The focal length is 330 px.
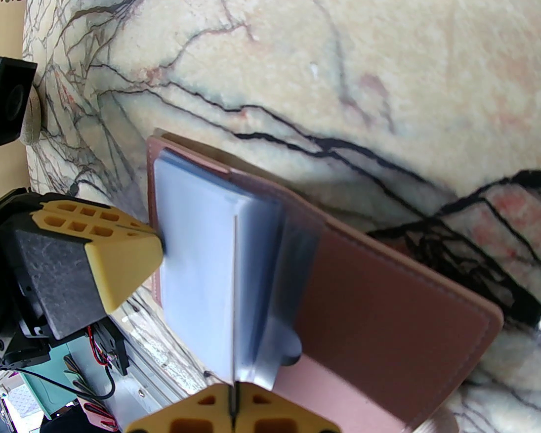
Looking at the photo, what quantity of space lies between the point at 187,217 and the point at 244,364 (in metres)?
0.068

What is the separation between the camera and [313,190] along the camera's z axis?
10.4cm

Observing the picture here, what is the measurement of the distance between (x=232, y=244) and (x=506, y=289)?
9.2 centimetres

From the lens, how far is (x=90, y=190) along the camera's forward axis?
232 mm

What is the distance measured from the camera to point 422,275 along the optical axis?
0.252 feet

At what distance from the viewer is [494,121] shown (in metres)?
0.063

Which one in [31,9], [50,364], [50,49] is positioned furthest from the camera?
[50,364]

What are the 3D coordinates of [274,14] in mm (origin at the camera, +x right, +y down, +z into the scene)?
(3, -65, 92)

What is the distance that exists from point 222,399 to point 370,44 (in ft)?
0.332

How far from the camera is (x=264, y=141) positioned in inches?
4.36

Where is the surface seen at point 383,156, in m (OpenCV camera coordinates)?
(0.031, -0.016, 0.086)

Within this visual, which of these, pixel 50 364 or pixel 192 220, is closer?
pixel 192 220

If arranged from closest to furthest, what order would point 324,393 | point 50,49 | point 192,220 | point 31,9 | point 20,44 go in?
point 324,393 → point 192,220 → point 50,49 → point 31,9 → point 20,44

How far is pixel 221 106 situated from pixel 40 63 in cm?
31.2

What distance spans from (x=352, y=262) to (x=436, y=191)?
0.031m

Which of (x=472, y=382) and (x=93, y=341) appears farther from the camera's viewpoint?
(x=93, y=341)

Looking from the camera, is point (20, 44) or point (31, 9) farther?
point (20, 44)

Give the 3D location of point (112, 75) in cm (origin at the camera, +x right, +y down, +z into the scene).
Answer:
(-9.2, -8.4, 16.7)

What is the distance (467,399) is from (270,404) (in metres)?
0.069

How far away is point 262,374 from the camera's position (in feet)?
0.432

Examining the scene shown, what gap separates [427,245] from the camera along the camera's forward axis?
8.4 centimetres

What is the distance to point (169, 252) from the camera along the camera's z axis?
150 millimetres

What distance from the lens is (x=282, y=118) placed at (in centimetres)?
10.3
